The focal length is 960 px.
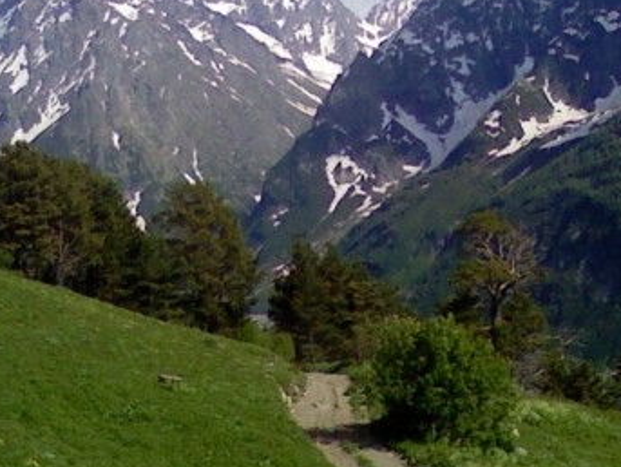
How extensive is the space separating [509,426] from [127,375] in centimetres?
1652

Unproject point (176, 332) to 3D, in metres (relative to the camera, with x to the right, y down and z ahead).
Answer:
(-8.49, 6.18, 62.36)

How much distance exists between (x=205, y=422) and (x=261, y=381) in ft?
45.0

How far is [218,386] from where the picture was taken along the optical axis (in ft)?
149

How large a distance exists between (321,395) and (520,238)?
67.1 feet

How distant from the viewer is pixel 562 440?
145ft

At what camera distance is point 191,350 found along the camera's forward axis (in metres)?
55.1

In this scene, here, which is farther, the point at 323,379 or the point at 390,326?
the point at 323,379

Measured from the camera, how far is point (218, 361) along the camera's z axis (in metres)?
54.1

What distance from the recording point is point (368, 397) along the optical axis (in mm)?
44279

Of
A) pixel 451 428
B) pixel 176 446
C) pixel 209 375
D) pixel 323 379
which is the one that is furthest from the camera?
pixel 323 379

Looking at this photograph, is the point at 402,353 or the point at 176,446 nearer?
the point at 176,446

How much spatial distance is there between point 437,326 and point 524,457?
630cm

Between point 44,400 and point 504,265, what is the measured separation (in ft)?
120

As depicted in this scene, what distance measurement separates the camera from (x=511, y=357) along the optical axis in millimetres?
71388

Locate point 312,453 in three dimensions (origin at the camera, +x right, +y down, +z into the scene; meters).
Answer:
(0.10, 8.13, 36.91)

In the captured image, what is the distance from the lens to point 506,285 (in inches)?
2570

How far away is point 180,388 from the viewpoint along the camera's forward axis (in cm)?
4269

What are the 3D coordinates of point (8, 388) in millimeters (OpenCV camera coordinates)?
(-10535, 5333, 34549)

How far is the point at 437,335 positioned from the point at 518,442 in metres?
5.69

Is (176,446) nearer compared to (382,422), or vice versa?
(176,446)

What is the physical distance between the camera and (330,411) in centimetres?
4936

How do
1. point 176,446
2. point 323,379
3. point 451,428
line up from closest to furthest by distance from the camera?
point 176,446, point 451,428, point 323,379
